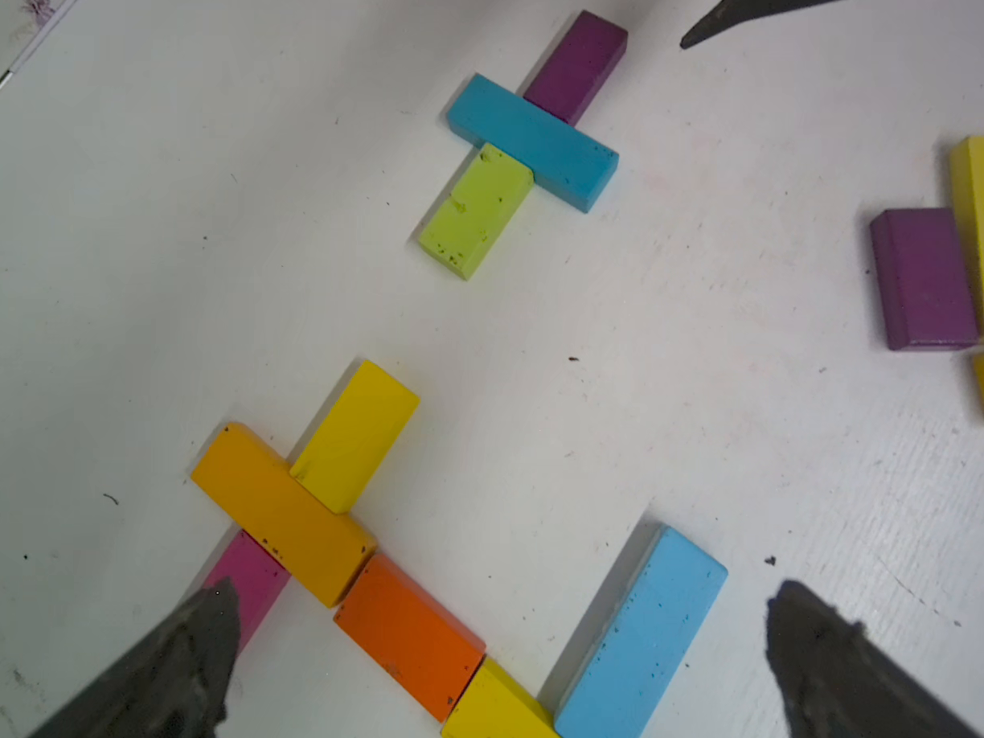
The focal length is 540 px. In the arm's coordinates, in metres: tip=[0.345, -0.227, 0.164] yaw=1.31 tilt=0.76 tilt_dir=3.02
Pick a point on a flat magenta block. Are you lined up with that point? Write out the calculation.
Flat magenta block: pixel (251, 576)
Going straight down, the gripper lands at: (548, 528)
Error right in the image: about -0.132 m
Error up in the image: about -0.019 m
Image right, in the arm's axes = (cos(yaw), sin(yaw)) = (cos(1.31), sin(1.31)) = (0.258, 0.966)
Image up, in the arm's axes = (-sin(yaw), cos(yaw)) = (-0.966, 0.258)
Move = error right * image right + error up * image up = -0.132 * (0.258, 0.966) + (-0.019) * (-0.966, 0.258) = (-0.016, -0.132) m
Target = tip + move = (0.345, -0.227) + (-0.016, -0.132) = (0.329, -0.359) m
Length of the move = sqrt((-0.016)^2 + (-0.132)^2) = 0.133 m
Lined up (within 0.02 m)? 0.133 >= 0.02, so no
